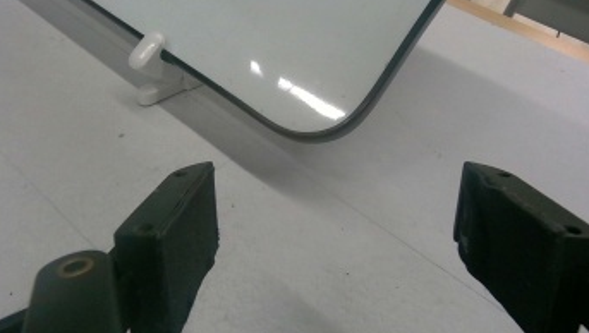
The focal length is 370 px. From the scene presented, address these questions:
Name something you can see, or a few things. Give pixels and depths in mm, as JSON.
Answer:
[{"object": "small white clip", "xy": [148, 52], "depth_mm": 189}]

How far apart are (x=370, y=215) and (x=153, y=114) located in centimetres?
12.8

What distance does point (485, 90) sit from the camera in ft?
0.909

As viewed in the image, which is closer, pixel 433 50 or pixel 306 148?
pixel 306 148

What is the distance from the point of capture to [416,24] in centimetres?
15.6

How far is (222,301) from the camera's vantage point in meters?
0.143

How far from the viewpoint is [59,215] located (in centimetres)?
15.9

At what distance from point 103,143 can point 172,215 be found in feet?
0.452

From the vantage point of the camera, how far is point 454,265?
6.58 inches

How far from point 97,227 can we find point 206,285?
54 millimetres

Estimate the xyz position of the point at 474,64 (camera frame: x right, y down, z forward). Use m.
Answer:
(0.148, -0.084, 0.302)

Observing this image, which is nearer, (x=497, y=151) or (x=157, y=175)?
(x=157, y=175)

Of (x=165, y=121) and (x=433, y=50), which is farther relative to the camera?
(x=433, y=50)

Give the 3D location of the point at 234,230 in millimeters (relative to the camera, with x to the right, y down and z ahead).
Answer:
(-26, 28, 165)

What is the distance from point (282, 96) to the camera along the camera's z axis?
0.558 ft

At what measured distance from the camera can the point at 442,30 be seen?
338 mm

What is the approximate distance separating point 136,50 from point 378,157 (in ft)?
0.458

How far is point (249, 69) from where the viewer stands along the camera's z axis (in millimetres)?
178
